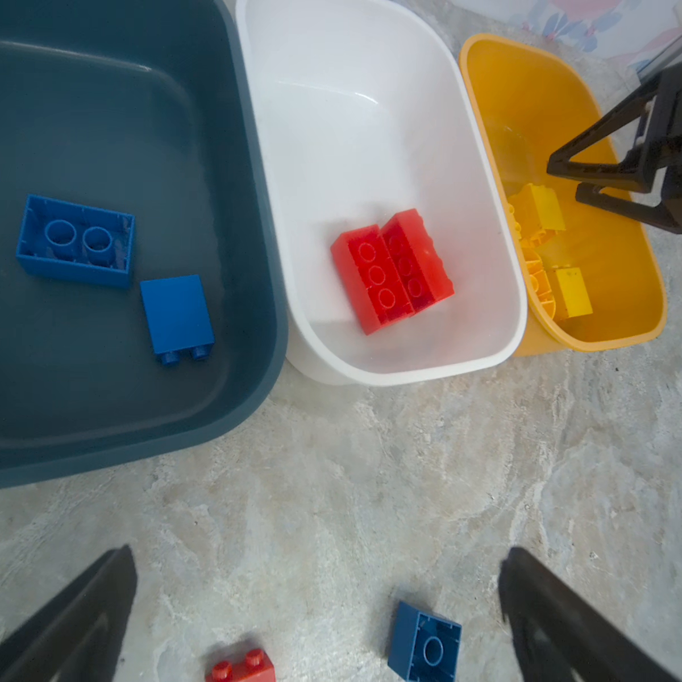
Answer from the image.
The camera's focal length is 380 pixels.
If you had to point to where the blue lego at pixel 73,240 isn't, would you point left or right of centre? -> Right
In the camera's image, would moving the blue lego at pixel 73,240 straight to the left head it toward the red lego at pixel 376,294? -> No
